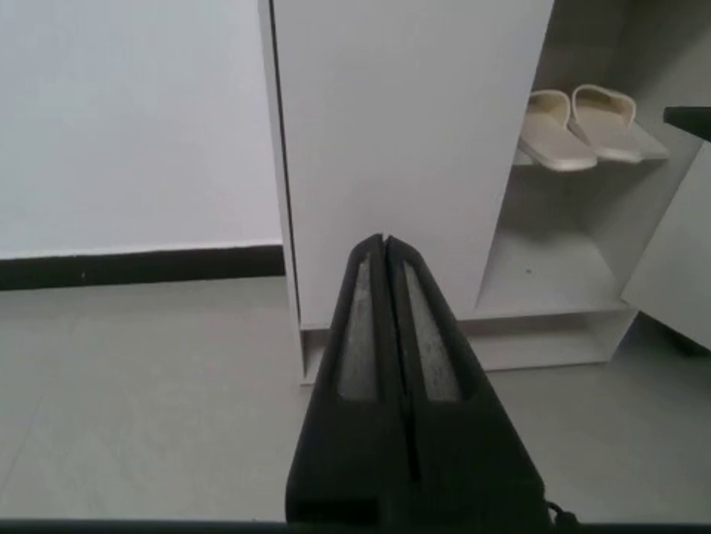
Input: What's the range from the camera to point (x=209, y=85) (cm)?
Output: 75.3 cm
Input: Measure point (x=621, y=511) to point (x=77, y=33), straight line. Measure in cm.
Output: 105.6 cm
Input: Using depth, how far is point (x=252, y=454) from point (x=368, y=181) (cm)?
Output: 45.7 cm
